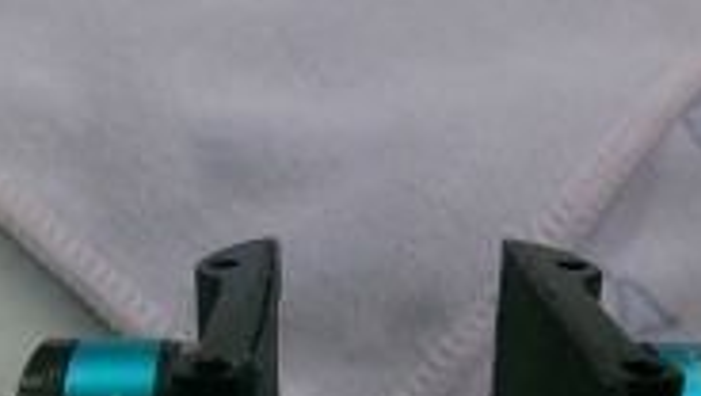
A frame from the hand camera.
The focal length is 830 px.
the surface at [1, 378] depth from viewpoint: 13 centimeters
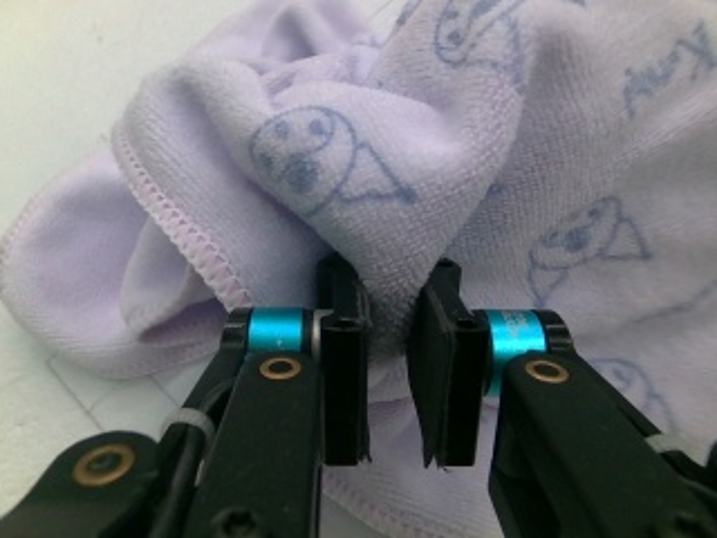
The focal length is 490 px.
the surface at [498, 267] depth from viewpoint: 12 centimeters
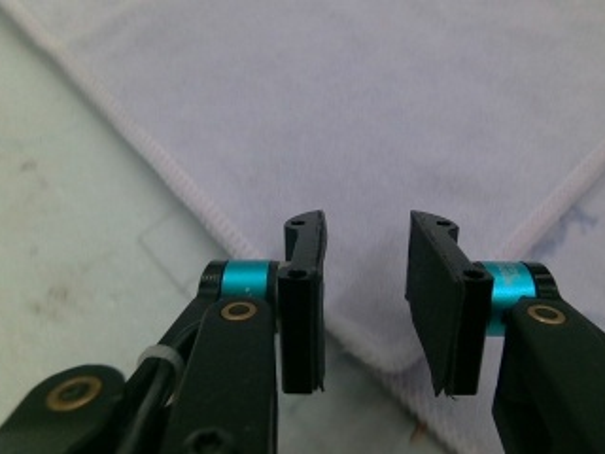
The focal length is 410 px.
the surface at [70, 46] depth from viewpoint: 18 centimeters
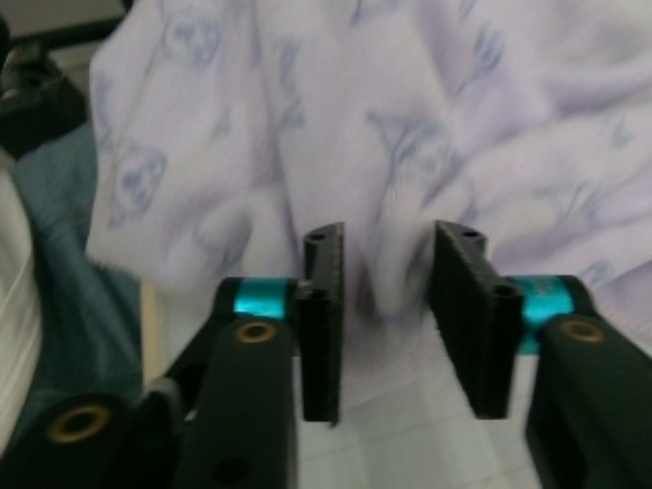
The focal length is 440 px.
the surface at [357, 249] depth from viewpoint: 11 centimeters
